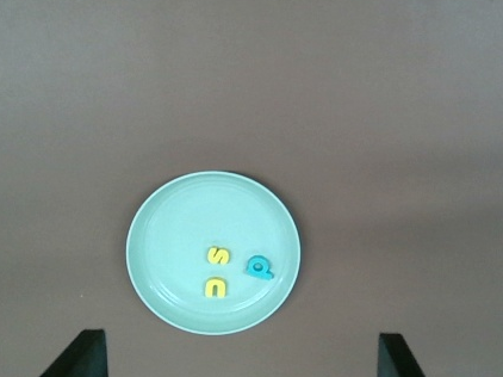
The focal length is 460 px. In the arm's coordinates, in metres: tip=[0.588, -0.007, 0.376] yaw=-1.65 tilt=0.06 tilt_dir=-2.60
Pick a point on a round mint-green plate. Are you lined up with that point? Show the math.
Round mint-green plate: at (200, 211)
Going straight down, the gripper lands at: (252, 172)
Error right in the picture ~ -0.061 m
Error up in the picture ~ -0.044 m
Picture right, in the arm's axes = (cos(yaw), sin(yaw)) = (cos(-1.65), sin(-1.65)) = (-0.079, -0.997)
Picture up, in the arm's axes = (-sin(yaw), cos(yaw)) = (0.997, -0.079)
Move = error right * picture right + error up * picture up = -0.061 * (-0.079, -0.997) + (-0.044) * (0.997, -0.079) = (-0.039, 0.064) m
New position = tip + move = (0.588, -0.007) + (-0.039, 0.064) = (0.549, 0.057) m
Distance to move = sqrt((-0.039)**2 + 0.064**2) = 0.075 m
Lined up (within 0.02 m)? 0.075 >= 0.02, so no
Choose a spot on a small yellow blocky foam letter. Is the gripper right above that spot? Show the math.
Small yellow blocky foam letter: at (215, 286)
Going straight down, the gripper lands at: (252, 172)
Error right in the picture ~ -0.048 m
Error up in the picture ~ -0.137 m
Picture right, in the arm's axes = (cos(yaw), sin(yaw)) = (cos(-1.65), sin(-1.65)) = (-0.079, -0.997)
Picture up, in the arm's axes = (-sin(yaw), cos(yaw)) = (0.997, -0.079)
Move = error right * picture right + error up * picture up = -0.048 * (-0.079, -0.997) + (-0.137) * (0.997, -0.079) = (-0.133, 0.059) m
New position = tip + move = (0.588, -0.007) + (-0.133, 0.059) = (0.455, 0.052) m
Distance to move = sqrt((-0.133)**2 + 0.059**2) = 0.145 m
Lined up (within 0.02 m)? 0.145 >= 0.02, so no
